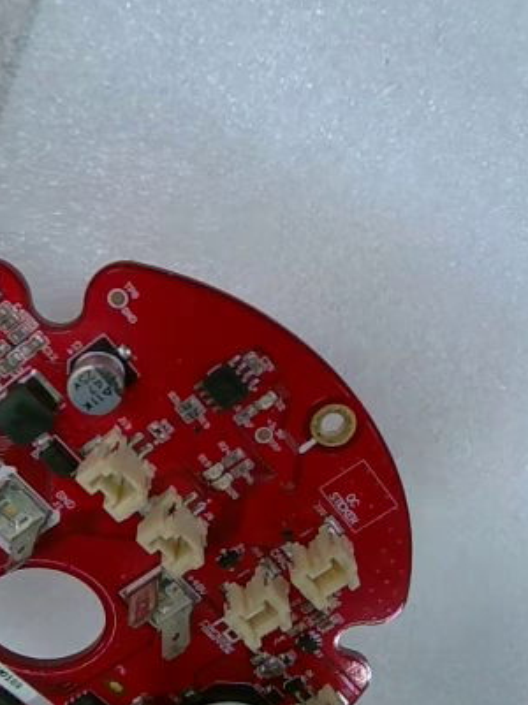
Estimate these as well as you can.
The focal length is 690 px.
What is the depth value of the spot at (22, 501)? 9.6 centimeters
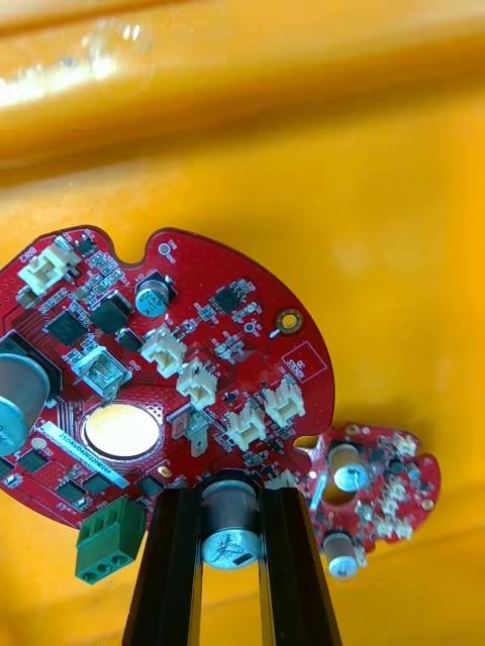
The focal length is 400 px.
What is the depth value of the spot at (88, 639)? 24.4 centimeters
